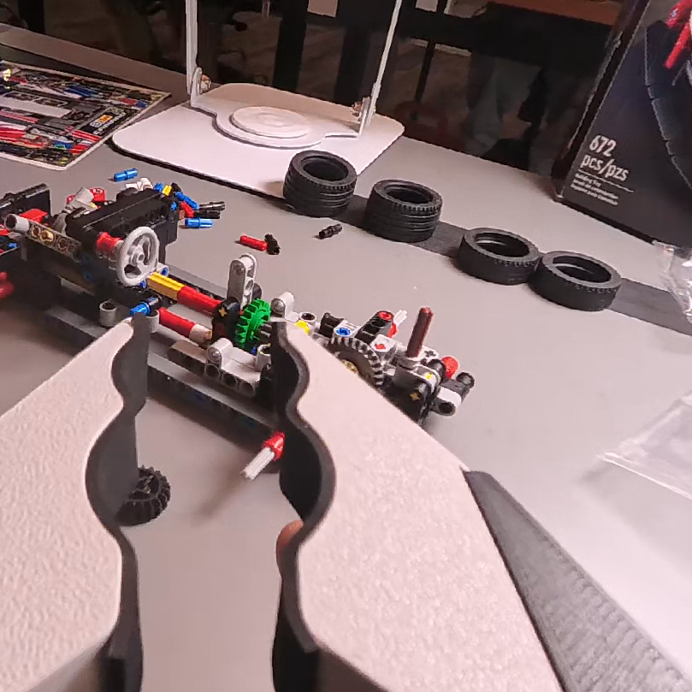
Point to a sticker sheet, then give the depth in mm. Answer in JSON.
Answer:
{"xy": [15, 112], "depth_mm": 488}

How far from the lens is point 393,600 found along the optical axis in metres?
0.075

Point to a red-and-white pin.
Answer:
[264,456]

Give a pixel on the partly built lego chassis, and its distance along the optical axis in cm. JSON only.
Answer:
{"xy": [193, 298], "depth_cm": 28.0}

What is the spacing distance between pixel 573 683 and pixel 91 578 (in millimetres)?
50

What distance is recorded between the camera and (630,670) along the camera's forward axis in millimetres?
72

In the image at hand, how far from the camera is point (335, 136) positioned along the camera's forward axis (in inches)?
21.56

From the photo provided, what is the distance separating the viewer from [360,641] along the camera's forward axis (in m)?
0.070

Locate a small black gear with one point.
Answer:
(144, 494)

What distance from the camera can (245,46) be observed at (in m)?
2.548

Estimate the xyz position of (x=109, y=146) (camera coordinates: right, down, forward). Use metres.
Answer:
(-0.171, -0.139, 0.470)

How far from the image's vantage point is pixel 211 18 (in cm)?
182.9

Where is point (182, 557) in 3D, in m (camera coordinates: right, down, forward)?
(-0.053, 0.066, 0.204)

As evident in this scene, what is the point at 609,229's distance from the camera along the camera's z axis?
19.73 inches

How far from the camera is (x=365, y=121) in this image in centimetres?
56.0
